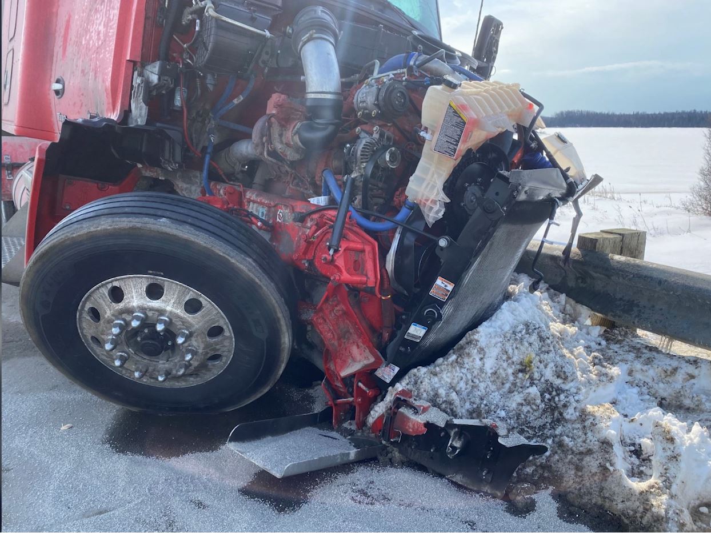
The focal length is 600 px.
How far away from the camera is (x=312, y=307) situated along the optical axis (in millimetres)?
3088

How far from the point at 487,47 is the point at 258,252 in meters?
2.63

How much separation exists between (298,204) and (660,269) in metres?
2.23

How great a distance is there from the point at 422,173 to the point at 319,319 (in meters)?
0.87

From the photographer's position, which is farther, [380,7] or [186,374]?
[380,7]

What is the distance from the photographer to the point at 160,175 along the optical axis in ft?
12.4

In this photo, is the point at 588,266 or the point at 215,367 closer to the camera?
the point at 215,367

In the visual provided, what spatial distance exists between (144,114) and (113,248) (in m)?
0.90

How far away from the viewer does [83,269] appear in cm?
276

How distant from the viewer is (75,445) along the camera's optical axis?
2840 millimetres

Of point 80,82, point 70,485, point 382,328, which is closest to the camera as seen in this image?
point 70,485

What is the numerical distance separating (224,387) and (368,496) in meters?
0.86

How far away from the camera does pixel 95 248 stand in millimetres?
2699

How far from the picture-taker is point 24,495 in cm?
248

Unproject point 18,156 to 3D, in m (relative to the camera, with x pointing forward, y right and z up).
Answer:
(5.70, -3.08, 1.01)

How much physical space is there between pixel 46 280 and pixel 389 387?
1.64 m

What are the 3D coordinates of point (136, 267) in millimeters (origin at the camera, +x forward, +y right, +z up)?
(2699, -955, -5)

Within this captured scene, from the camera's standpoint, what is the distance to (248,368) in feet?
9.20

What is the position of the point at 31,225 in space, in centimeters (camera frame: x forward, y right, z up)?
(348, -180, 23)

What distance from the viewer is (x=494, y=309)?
3351 millimetres

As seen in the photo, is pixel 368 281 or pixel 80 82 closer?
pixel 368 281

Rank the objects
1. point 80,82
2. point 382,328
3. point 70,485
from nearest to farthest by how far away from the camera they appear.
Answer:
1. point 70,485
2. point 382,328
3. point 80,82

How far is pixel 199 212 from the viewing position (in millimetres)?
2778
